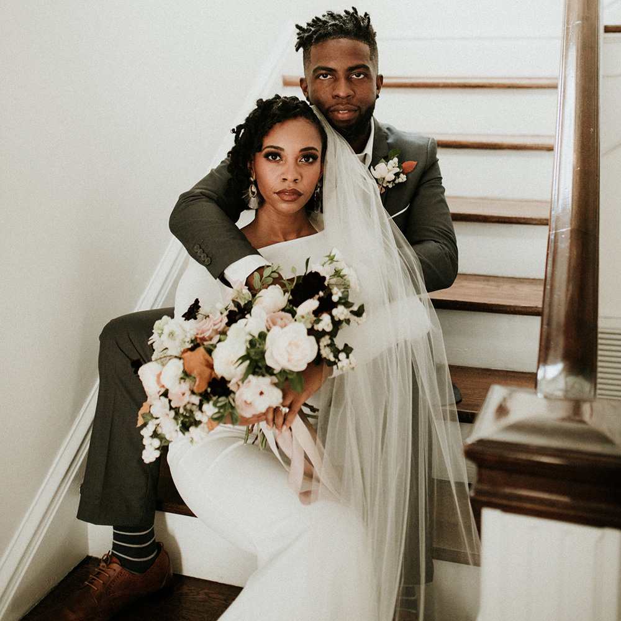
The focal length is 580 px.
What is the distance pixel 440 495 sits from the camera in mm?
1375

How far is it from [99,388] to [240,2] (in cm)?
199

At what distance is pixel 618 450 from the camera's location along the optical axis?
53cm

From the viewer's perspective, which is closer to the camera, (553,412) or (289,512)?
(553,412)

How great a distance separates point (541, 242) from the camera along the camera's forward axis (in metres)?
2.17

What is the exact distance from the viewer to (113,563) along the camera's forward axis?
1.63 meters

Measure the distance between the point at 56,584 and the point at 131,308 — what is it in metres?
0.90

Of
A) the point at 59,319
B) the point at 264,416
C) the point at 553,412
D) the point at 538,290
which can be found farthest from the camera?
the point at 538,290

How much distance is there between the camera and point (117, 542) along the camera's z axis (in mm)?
1666

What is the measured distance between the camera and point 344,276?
1.24 meters

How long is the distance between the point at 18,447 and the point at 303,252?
37.1 inches

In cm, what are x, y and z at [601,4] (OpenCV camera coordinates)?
(77, -81, 155)

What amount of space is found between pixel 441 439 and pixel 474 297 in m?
0.75

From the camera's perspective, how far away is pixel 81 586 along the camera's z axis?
1.72 m

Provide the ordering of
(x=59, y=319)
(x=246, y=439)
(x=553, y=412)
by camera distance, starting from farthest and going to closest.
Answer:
(x=59, y=319)
(x=246, y=439)
(x=553, y=412)

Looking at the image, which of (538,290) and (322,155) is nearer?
(322,155)

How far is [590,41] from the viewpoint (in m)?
1.38

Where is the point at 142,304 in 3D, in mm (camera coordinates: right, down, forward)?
(-614, -23, 2135)

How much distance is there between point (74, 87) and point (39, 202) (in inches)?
14.8

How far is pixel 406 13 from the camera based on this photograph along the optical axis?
359 cm

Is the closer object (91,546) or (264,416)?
(264,416)

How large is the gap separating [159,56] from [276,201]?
97 cm

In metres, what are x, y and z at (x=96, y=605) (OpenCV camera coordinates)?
(-0.57, 0.79, 1.56)
